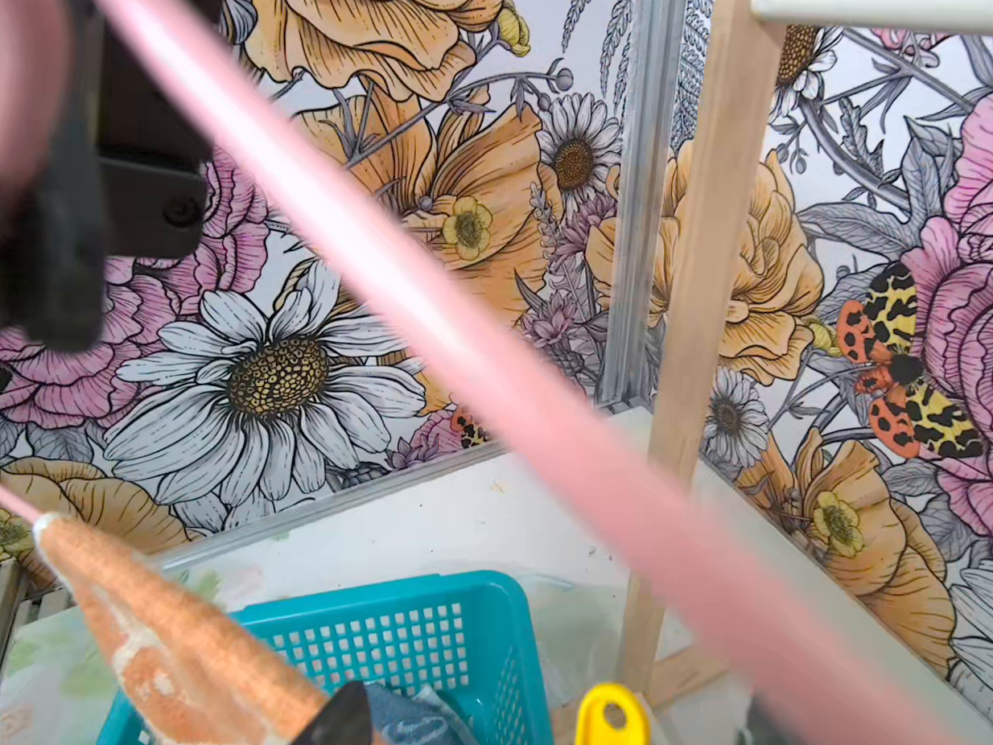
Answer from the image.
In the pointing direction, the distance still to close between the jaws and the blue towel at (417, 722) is 7.3 in.
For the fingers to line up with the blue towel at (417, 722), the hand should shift 4.2 in left.
